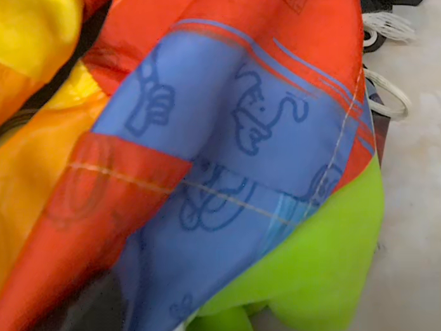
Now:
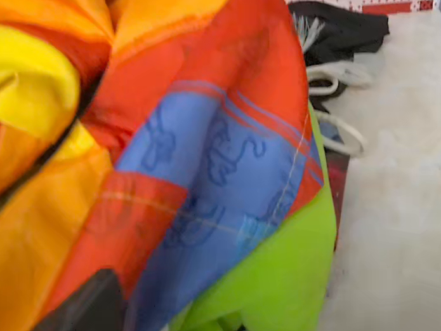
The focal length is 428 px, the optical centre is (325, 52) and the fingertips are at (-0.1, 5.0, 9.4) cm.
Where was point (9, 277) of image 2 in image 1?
out of view
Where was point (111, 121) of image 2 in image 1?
[119, 62]
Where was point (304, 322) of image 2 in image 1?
[342, 312]
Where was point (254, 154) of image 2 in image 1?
[294, 118]
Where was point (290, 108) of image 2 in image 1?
[340, 61]
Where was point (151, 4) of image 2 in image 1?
out of view
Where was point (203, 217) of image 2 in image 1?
[229, 194]
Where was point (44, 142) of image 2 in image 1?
[35, 82]
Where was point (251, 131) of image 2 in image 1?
[290, 89]
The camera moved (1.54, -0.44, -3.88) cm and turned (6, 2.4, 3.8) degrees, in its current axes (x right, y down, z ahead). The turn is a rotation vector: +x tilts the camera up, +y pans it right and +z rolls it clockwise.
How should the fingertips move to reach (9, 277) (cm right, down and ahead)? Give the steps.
Match in image 1: out of view, so can't triangulate
Estimated depth ≈ 12.0 cm
Right of the camera ≈ -8.9 cm
Down from the camera ≈ 5.9 cm
Offset = (right, down, depth) - fingertips = (-8.9, 5.9, 12.0) - (-0.1, 5.0, 9.4) = (-8.8, 0.9, 2.6) cm
If I closed now, would that point be between the fingertips? no
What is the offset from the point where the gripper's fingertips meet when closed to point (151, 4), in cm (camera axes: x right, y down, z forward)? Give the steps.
Match in image 1: out of view, so can't triangulate
Estimated depth ≈ 18.6 cm
Right of the camera = (x - centre x) · depth / focal length = (151 - 325) · 18.6 / 428 = -7.6 cm
Down from the camera = (y - centre y) · depth / focal length = (4 - 52) · 18.6 / 428 = -2.1 cm
Offset = (right, down, depth) - fingertips = (-7.6, -2.1, 18.6) - (-0.1, 5.0, 9.4) = (-7.5, -7.1, 9.2) cm
If I closed now, would that point be between the fingertips? no
